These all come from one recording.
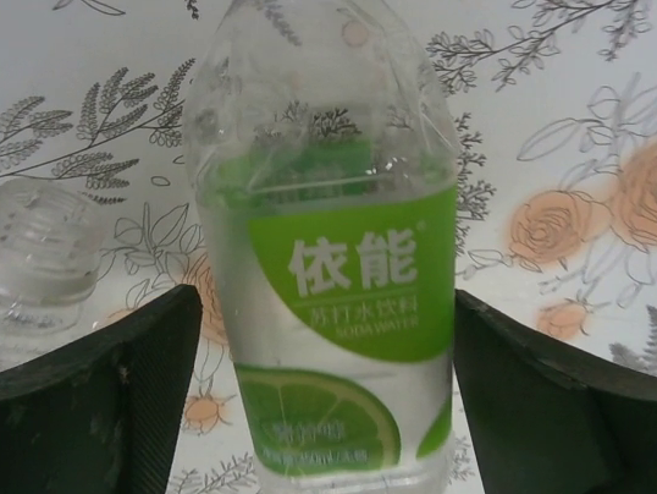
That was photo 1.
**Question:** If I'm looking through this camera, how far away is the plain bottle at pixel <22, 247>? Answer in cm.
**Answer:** Approx. 10.9 centimetres

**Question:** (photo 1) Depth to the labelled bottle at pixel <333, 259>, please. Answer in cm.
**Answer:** Approx. 9.6 centimetres

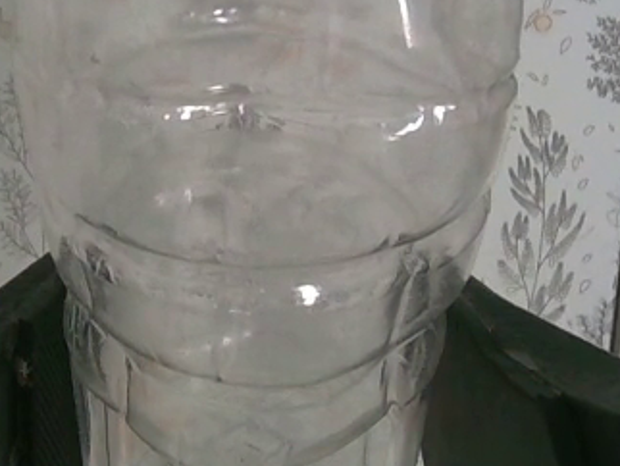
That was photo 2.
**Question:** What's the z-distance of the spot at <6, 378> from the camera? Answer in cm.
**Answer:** Approx. 8.8 centimetres

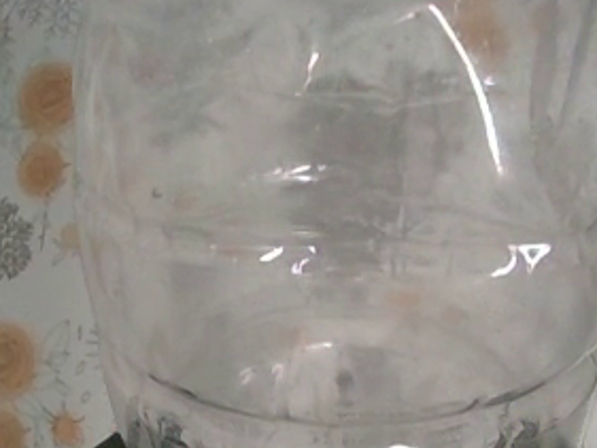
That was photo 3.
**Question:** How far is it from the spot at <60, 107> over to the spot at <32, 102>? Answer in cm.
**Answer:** Approx. 1.7 centimetres

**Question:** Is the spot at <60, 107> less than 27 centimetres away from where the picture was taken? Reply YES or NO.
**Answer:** NO

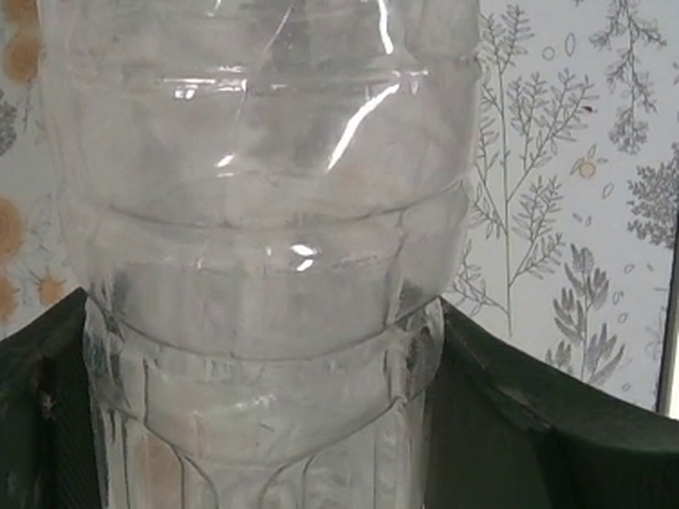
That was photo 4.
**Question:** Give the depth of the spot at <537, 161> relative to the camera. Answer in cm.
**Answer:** Approx. 37.6 centimetres

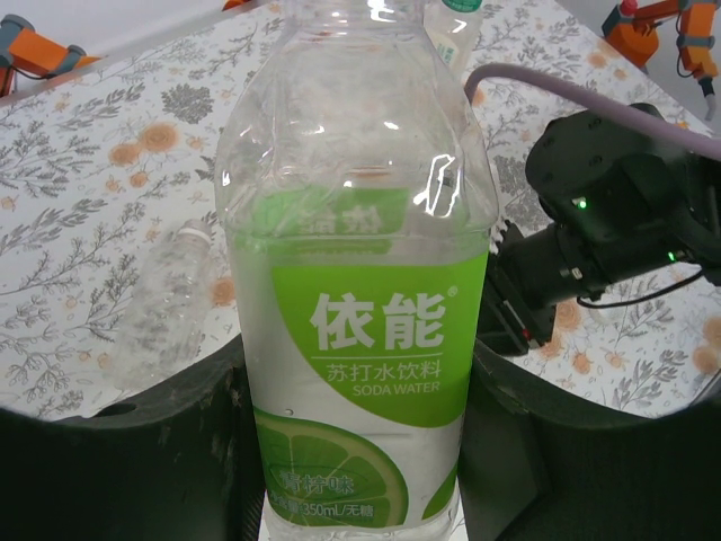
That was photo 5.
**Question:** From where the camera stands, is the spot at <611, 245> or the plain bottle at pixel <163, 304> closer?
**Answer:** The spot at <611, 245>

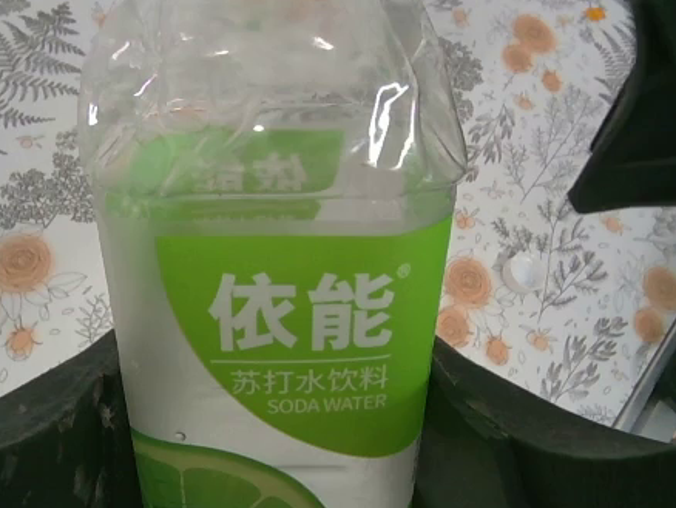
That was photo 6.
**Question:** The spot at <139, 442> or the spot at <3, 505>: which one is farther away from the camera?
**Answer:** The spot at <139, 442>

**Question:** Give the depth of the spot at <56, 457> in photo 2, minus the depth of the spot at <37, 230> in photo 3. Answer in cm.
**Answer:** -35.4 centimetres

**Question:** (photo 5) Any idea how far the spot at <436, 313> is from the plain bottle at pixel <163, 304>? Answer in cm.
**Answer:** Approx. 38.9 centimetres

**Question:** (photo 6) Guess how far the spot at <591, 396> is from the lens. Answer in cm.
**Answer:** Approx. 47.9 centimetres

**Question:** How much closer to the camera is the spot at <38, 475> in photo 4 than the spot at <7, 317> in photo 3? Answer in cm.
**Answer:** 36.9 centimetres

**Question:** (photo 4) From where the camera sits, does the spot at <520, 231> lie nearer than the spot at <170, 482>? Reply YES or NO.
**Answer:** NO

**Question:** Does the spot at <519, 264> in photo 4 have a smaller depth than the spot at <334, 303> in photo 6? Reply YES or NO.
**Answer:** NO

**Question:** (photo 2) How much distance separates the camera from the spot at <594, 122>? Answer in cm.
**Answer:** Approx. 35.3 centimetres

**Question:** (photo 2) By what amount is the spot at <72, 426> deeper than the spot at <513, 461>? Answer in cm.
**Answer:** Approx. 2.7 centimetres

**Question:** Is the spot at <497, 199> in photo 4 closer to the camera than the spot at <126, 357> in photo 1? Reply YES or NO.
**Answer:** NO

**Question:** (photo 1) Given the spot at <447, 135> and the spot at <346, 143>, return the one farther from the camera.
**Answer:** The spot at <447, 135>

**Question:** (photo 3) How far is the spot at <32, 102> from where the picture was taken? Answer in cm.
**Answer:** Approx. 47.9 centimetres

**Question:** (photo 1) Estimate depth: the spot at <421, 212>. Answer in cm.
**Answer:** Approx. 9.6 centimetres

